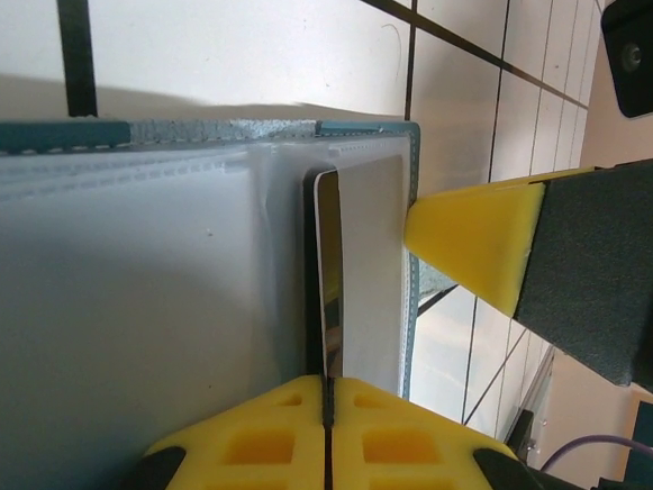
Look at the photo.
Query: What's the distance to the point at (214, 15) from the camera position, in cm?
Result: It's 7.3 cm away.
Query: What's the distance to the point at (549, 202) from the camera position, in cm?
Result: It's 10.9 cm away.
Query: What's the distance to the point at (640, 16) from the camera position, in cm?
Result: It's 14.7 cm away.
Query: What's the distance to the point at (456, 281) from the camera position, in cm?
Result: It's 12.5 cm away.
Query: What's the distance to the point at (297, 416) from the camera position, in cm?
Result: It's 7.4 cm away.
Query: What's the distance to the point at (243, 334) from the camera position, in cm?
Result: It's 8.4 cm away.
